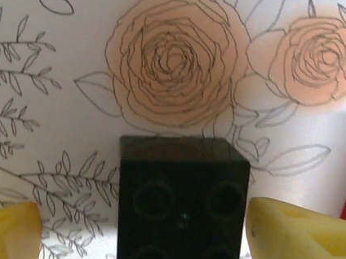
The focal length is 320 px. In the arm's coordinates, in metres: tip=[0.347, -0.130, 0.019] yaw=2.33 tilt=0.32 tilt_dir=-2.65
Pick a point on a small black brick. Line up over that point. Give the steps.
Small black brick: at (182, 208)
Going straight down, the gripper lands at: (143, 216)
Gap right in the picture ≈ 0.008 m
Gap up in the picture ≈ 0.010 m
Picture right, in the arm's axes = (cos(yaw), sin(yaw)) = (cos(2.33), sin(2.33)) = (-0.688, 0.725)
Picture up, in the arm's axes = (-sin(yaw), cos(yaw)) = (-0.725, -0.688)
Move = gap right * picture right + gap up * picture up = 0.008 * (-0.688, 0.725) + 0.010 * (-0.725, -0.688) = (-0.013, -0.001) m
New position = tip + move = (0.347, -0.130) + (-0.013, -0.001) = (0.334, -0.131) m
Distance to move = sqrt((-0.013)^2 + (-0.001)^2) = 0.013 m
Lined up before moving (within 0.02 m)? 0.013 < 0.02, so yes
